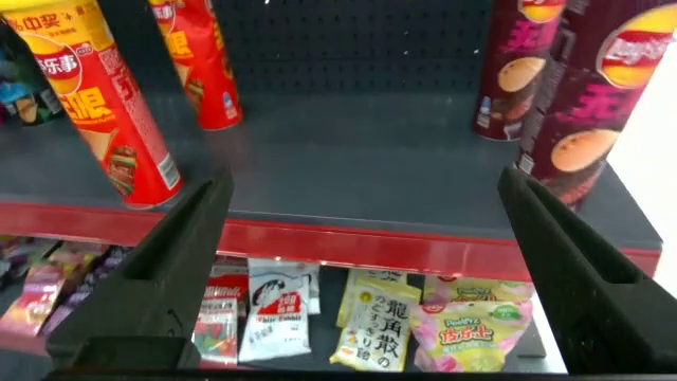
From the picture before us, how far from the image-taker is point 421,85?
54.5 cm

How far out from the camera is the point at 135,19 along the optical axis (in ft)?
1.867

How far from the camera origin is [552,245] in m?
0.096

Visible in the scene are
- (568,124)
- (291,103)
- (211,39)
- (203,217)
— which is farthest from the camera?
(291,103)

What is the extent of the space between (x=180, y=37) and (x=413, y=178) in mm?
318

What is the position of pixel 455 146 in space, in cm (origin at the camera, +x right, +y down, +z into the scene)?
(14.1, -5.3, 42.5)

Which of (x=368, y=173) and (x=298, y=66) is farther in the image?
(x=298, y=66)

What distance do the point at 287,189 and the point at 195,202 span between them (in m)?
0.276

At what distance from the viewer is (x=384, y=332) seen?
0.671 metres

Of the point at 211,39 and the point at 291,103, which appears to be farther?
the point at 291,103

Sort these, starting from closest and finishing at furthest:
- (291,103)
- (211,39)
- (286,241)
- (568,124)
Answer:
1. (568,124)
2. (286,241)
3. (211,39)
4. (291,103)

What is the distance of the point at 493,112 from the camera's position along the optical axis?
40.7cm

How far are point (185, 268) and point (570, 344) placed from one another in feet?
0.327

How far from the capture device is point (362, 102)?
1.761ft

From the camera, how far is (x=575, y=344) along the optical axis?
0.281ft

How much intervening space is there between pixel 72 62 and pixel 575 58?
1.193ft

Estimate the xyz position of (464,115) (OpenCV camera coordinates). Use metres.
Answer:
(0.172, -0.103, 0.481)

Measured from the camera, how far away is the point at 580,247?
9.4 cm

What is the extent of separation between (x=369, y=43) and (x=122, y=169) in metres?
0.375

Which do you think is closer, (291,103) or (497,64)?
(497,64)

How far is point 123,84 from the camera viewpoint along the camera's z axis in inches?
11.93

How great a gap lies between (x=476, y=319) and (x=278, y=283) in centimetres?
38.8

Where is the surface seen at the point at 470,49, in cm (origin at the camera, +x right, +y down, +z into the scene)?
(18.8, -20.3, 50.2)
